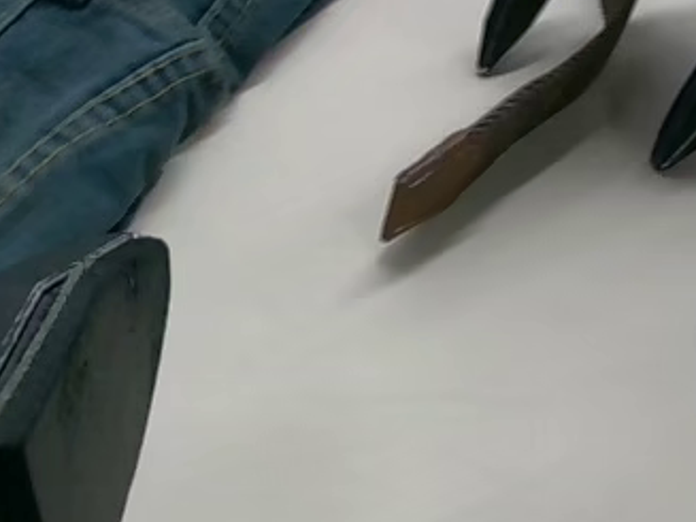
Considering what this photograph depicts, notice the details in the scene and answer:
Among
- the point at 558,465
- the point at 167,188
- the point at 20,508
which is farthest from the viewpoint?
the point at 167,188

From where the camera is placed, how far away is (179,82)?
27.1 centimetres

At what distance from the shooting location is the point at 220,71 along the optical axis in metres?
0.286

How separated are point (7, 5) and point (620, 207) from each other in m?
0.211

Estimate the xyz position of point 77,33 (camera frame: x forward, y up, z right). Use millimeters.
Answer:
(275, 74, -88)

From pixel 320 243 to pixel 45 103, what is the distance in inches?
3.83

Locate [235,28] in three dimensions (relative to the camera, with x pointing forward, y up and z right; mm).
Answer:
(302, 83, -40)

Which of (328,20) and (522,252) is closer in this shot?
(522,252)

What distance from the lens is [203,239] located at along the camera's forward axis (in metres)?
0.257

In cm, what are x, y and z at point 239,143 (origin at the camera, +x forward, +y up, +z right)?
(28.6, 4.0, -3.7)

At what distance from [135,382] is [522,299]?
16.8 cm

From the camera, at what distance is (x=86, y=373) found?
0.234ft

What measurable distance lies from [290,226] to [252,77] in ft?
0.255

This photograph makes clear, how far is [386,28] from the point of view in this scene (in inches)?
13.03

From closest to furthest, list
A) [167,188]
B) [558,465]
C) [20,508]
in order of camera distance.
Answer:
[20,508], [558,465], [167,188]

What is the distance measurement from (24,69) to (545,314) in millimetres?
180

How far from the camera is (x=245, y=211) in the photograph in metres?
0.264

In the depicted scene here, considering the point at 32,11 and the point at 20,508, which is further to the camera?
the point at 32,11

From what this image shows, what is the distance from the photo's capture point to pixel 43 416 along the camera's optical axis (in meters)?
0.063

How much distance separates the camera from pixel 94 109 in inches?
10.20

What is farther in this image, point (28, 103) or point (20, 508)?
point (28, 103)

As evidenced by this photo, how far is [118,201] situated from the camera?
0.248 meters

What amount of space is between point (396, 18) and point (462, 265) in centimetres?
13.3
